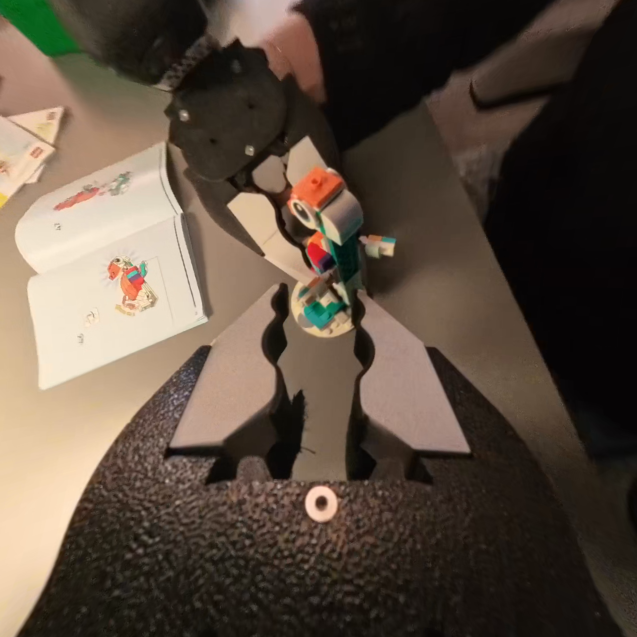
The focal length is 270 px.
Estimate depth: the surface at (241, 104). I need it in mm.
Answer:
It's roughly 156 mm from the lens.
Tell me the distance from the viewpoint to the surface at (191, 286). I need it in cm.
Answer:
It's roughly 25.1 cm from the lens.
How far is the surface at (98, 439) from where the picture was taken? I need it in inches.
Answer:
About 8.9 in from the camera.
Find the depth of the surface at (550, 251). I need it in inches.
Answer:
About 9.2 in.
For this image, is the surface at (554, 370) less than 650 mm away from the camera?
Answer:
yes
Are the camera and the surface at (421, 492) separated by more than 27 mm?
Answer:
yes
